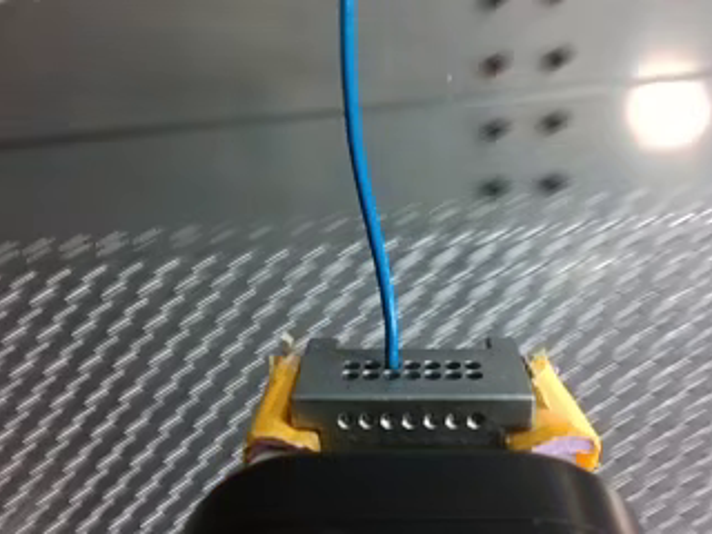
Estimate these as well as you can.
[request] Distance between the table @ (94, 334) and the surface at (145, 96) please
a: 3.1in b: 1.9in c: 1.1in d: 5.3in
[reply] d: 5.3in
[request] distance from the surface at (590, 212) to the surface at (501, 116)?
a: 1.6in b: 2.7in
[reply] b: 2.7in
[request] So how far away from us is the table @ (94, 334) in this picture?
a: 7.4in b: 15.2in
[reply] b: 15.2in
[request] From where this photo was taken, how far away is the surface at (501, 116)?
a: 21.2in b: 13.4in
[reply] b: 13.4in
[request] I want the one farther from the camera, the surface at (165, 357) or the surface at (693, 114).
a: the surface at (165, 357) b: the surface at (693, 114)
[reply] a: the surface at (165, 357)
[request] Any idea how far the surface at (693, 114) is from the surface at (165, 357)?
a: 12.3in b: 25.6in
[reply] a: 12.3in
